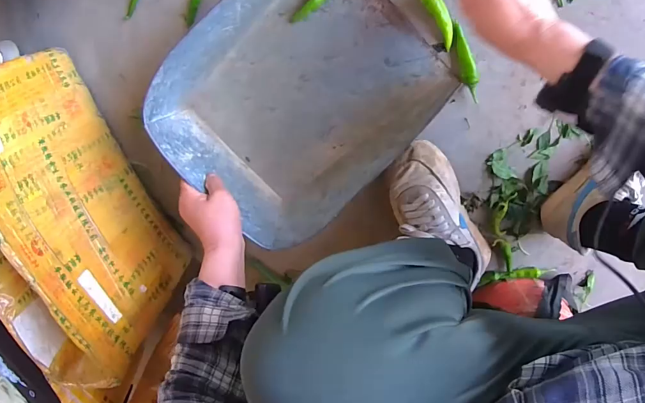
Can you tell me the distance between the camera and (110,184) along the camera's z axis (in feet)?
1.849

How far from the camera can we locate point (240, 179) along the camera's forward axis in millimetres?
550

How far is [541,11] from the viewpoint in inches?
11.22

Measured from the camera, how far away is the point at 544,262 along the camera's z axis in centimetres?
58.6

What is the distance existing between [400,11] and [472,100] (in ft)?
0.504

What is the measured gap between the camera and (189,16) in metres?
0.487

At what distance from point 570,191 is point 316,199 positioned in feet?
1.212

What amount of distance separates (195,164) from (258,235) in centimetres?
12.2

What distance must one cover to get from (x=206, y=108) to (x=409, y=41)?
1.013 ft

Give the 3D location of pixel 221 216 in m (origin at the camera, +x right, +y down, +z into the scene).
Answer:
(-0.116, 0.019, 0.439)

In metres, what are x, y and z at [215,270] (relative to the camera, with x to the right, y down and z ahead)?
(-0.120, 0.077, 0.417)

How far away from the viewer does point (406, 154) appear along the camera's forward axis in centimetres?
50.2

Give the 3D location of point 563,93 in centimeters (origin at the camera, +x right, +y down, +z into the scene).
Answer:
(20.9, -9.3, 28.8)

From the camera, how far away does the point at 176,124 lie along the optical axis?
50.5cm

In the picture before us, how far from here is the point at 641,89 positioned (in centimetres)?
21.6

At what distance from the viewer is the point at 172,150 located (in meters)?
0.466
